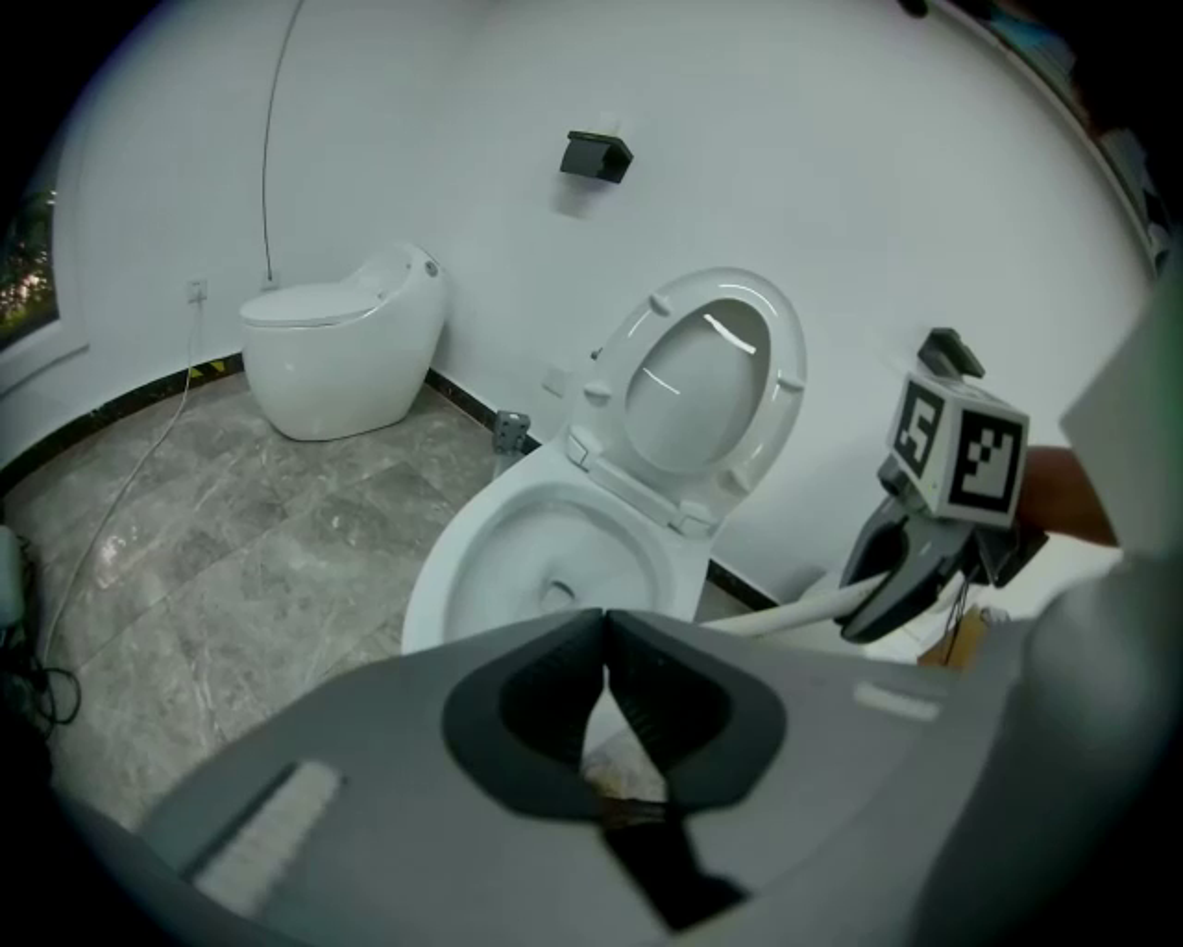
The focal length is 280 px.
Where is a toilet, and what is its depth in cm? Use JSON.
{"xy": [684, 413], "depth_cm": 50.0}
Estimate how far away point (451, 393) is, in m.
1.168
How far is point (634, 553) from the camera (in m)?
0.519
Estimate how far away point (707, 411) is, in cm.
48.8
